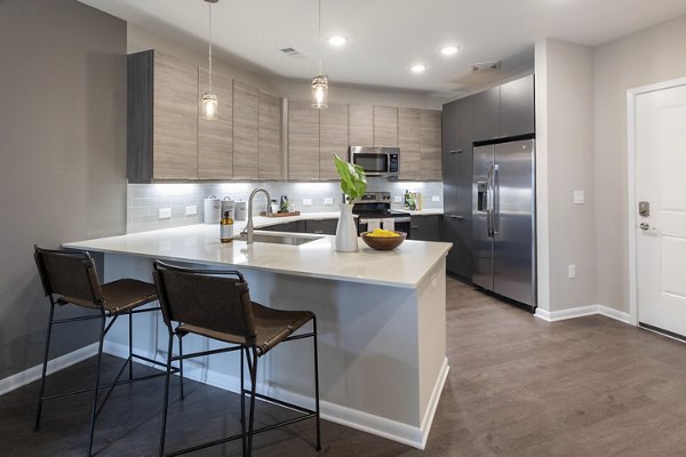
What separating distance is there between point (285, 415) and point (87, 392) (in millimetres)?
1291

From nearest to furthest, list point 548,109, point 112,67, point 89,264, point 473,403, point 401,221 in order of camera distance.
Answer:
point 89,264, point 473,403, point 112,67, point 548,109, point 401,221

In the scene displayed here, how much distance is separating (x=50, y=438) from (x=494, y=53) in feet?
15.2

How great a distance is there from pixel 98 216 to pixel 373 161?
3.34m

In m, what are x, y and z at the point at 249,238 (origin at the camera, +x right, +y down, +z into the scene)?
(-0.64, 0.07, 2.79)

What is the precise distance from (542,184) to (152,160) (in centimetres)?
342

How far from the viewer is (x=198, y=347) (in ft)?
8.65

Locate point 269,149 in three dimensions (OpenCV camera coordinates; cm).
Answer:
(-84, -90, 457)

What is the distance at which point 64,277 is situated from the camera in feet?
6.94

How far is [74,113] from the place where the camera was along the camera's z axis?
2891 millimetres

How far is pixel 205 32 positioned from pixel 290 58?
993 millimetres

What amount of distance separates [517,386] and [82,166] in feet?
11.0

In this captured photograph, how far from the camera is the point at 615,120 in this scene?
12.2 ft

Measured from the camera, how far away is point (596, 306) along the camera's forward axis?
4.03 metres

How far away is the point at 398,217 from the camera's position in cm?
522

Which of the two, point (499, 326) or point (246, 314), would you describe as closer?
point (246, 314)

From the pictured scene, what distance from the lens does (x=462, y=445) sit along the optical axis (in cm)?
198

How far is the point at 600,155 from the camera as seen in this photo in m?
3.89

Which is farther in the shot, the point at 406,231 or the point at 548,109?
the point at 406,231

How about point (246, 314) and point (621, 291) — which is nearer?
point (246, 314)

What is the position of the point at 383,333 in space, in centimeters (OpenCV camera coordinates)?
(21, 53, 204)

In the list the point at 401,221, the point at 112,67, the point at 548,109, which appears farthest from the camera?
the point at 401,221

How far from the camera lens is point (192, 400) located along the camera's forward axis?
2.41 metres
